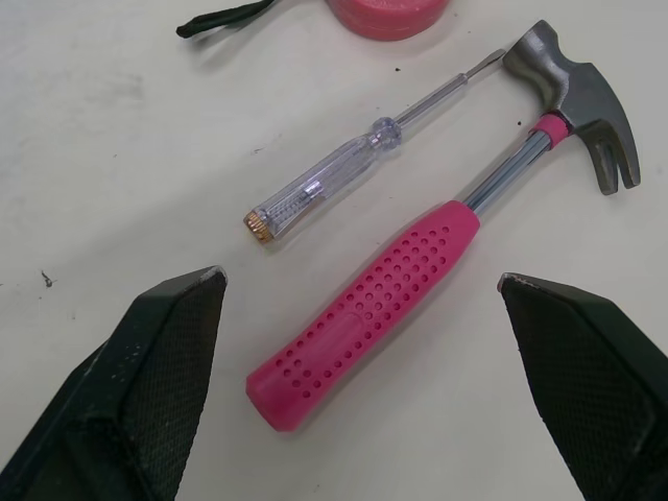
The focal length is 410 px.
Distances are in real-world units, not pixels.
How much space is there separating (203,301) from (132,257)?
0.08m

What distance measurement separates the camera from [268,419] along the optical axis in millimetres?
131

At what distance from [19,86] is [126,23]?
4.7 cm

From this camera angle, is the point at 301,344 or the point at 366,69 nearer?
the point at 301,344

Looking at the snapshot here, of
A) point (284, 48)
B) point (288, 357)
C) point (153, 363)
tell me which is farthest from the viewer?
point (284, 48)

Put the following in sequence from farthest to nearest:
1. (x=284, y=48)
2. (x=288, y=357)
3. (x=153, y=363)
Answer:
(x=284, y=48) → (x=288, y=357) → (x=153, y=363)

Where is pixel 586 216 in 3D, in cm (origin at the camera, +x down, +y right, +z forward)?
(-1.6, 10.3, 16.4)

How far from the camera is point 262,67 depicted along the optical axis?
16.1 centimetres

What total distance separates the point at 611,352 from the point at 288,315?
10.7 cm

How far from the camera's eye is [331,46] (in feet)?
0.54

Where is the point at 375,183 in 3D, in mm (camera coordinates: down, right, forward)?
(-29, 16, 160)

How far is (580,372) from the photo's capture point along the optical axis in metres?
0.07

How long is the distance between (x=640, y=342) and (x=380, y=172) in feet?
0.36

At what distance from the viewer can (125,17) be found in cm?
15.8

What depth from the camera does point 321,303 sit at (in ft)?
0.50

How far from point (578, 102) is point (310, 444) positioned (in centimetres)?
16.1

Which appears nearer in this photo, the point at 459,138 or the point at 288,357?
the point at 288,357

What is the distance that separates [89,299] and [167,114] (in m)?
0.07

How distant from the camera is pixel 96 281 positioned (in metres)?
0.14

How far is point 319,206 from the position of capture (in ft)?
0.51

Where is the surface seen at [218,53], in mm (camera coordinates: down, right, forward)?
(-80, -46, 160)

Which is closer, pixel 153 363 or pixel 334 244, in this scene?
pixel 153 363

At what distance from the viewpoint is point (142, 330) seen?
65mm
